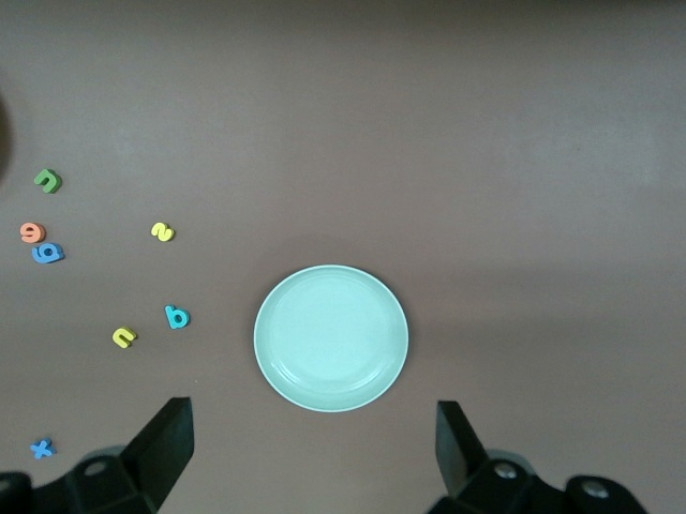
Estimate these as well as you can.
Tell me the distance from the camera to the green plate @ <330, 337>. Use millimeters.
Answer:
553mm
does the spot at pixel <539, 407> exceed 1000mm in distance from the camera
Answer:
no
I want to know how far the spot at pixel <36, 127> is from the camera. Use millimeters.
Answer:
515mm
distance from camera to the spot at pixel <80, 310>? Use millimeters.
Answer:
550mm
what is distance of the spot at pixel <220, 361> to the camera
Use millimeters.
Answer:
561mm
